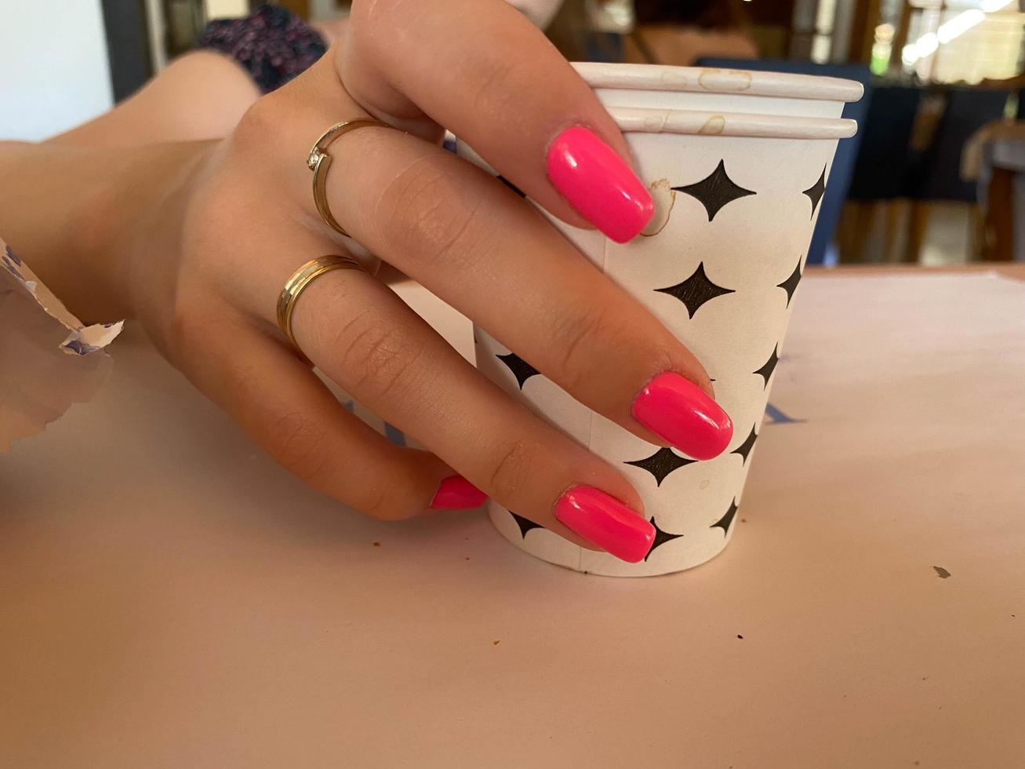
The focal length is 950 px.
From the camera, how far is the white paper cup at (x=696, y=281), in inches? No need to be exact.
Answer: 6
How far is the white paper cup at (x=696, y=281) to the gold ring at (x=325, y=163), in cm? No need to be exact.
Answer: 7
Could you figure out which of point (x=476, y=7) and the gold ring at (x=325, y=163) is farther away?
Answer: gold ring at (x=325, y=163)
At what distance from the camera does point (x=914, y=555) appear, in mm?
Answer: 187
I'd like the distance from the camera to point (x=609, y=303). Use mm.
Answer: 158
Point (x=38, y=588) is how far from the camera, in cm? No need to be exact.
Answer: 17
